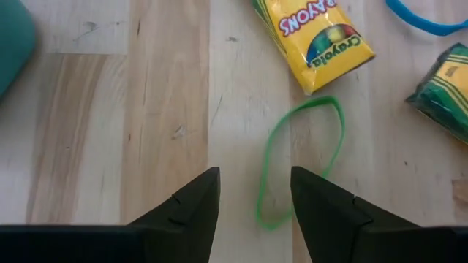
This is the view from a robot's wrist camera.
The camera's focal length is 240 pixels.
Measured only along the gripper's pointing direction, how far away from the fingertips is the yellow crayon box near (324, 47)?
19 mm
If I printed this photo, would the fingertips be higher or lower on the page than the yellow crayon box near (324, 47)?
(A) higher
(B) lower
(B) lower
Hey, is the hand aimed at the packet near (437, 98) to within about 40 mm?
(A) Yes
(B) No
(B) No
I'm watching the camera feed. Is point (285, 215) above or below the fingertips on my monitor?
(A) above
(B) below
(B) below
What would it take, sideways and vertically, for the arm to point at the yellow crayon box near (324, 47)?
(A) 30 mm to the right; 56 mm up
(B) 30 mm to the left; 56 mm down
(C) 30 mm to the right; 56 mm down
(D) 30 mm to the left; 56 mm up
(A) 30 mm to the right; 56 mm up
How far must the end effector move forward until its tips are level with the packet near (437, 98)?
16 mm
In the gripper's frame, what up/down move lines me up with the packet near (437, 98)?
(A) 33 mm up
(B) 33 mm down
(A) 33 mm up
